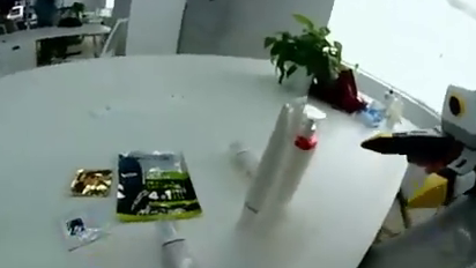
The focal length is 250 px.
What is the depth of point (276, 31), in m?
2.498
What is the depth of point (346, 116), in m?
0.941
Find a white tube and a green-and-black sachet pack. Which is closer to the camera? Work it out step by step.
White tube: pixel (270, 159), depth ≈ 27.6 cm
Green-and-black sachet pack: pixel (155, 186), depth ≈ 36.4 cm
Depths: 27.6 < 36.4
Closer: white tube
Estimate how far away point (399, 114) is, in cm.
124.4
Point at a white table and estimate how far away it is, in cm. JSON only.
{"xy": [19, 134], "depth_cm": 39.4}
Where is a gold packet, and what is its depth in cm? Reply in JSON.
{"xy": [91, 181], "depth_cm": 34.3}
